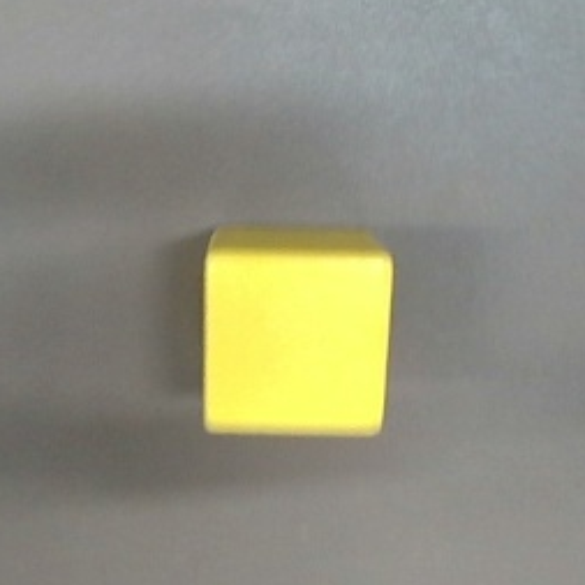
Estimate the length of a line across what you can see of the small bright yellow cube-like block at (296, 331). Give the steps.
Real size ≈ 4.9 cm
Edges: (204, 329), (386, 333)
Size in pixels = √((386 − 204)² + (333 − 329)²) = 182 px
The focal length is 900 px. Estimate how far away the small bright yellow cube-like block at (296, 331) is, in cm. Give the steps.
Depth = focal length × real size / size in pixels = 900 × 4.9 / 182 = 24.2 cm
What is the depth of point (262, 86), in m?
0.269
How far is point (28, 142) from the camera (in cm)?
27.6
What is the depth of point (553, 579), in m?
0.305
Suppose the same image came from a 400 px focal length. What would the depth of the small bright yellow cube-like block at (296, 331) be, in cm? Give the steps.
Depth = focal length × real size / size in pixels = 400 × 4.9 / 182 = 10.8 cm
